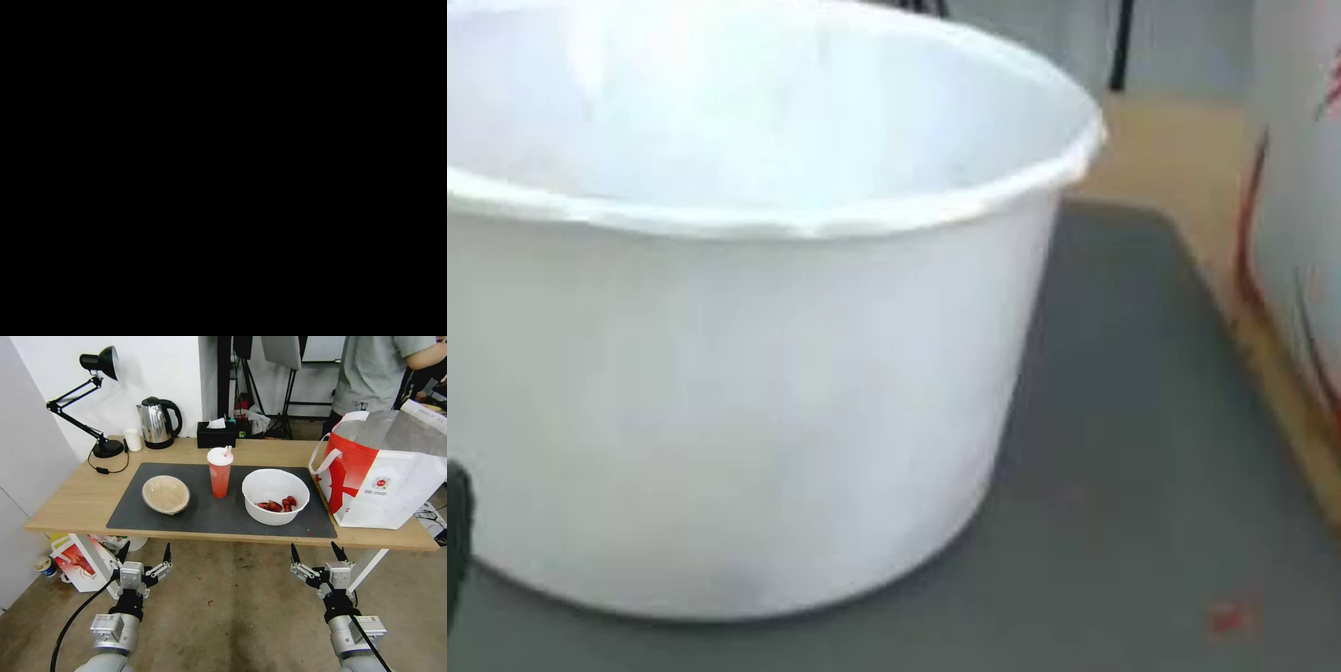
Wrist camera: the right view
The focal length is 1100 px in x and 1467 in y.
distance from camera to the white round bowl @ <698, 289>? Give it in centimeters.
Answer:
approximately 23.7 cm
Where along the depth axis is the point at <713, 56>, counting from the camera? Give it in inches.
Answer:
approximately 16.7 in
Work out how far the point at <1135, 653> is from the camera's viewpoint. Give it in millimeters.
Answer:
approximately 304 mm
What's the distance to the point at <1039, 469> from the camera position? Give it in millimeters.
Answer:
approximately 380 mm
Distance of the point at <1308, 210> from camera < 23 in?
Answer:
yes
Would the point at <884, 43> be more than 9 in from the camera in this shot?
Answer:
yes
